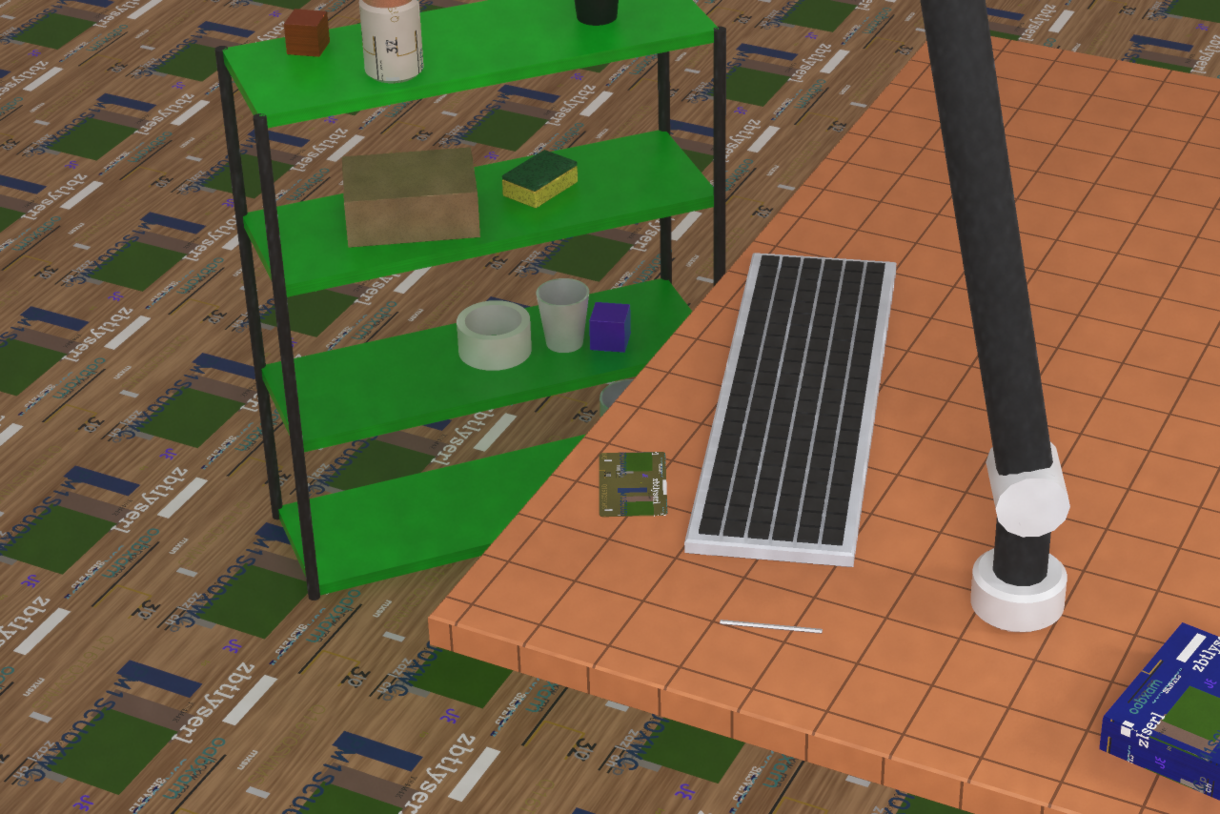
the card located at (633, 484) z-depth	2.03 metres.
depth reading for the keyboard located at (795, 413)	2.09 metres.
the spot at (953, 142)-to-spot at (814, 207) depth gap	0.73 metres.
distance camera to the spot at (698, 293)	3.99 metres.
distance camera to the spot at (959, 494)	2.01 metres.
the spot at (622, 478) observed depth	2.04 metres.
